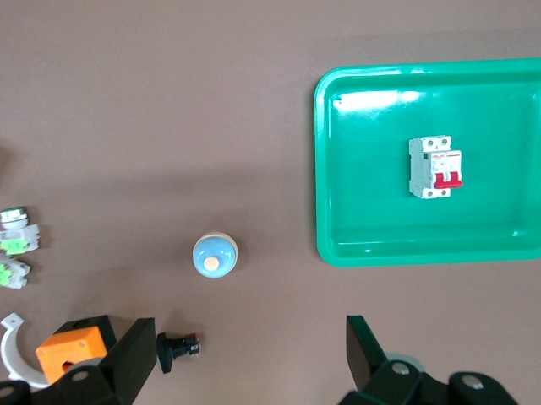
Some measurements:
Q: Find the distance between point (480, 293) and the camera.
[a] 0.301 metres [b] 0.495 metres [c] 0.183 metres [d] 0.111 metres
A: b
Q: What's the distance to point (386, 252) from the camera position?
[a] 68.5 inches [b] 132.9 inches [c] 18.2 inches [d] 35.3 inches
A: c
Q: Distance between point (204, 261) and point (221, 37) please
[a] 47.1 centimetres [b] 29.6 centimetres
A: b
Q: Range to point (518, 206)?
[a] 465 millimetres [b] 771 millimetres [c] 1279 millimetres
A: a
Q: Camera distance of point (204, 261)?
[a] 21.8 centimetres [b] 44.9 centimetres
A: b
